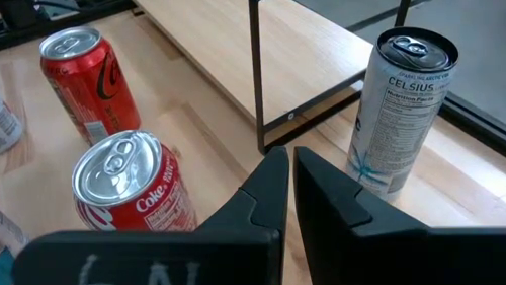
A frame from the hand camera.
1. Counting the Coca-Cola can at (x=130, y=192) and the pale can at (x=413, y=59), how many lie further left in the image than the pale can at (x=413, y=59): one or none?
One.
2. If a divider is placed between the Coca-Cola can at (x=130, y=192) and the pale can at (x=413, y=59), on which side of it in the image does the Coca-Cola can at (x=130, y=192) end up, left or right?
Left.
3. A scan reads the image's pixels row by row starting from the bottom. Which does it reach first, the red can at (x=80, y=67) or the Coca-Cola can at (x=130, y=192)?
The Coca-Cola can.
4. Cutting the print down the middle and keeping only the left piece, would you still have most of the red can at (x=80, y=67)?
Yes.
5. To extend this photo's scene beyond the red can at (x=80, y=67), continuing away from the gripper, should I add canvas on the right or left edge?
Left.
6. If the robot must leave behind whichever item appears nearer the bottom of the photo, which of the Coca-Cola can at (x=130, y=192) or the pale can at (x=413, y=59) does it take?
The pale can.
